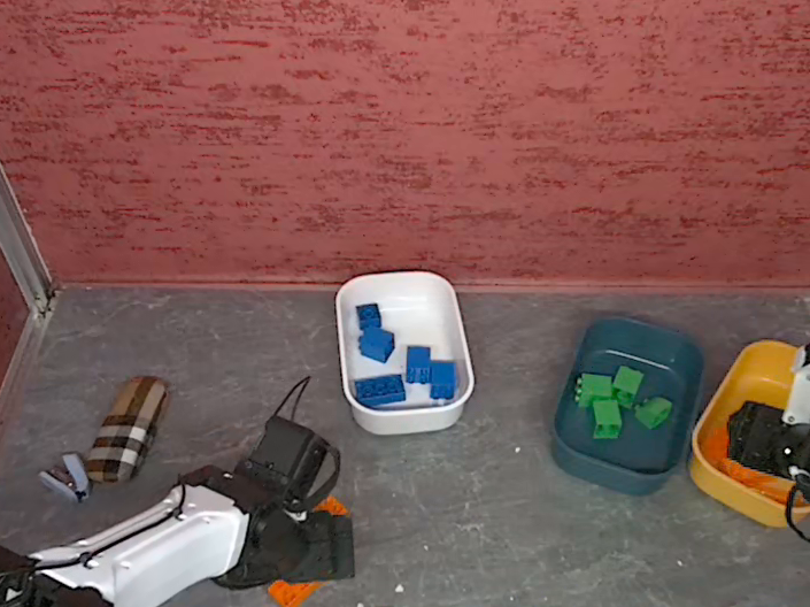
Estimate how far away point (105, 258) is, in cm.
124.1
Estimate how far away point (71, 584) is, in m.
0.49
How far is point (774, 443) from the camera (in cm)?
84.0
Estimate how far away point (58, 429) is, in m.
1.09
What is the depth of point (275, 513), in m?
0.69
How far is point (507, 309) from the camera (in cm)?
122.2
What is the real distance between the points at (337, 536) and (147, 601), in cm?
31.6
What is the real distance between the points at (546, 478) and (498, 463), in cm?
6.2
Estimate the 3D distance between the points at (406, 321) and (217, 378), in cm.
27.5
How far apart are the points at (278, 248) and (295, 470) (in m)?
0.54
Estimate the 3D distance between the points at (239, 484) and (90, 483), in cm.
41.9
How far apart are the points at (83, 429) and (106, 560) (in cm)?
60.4
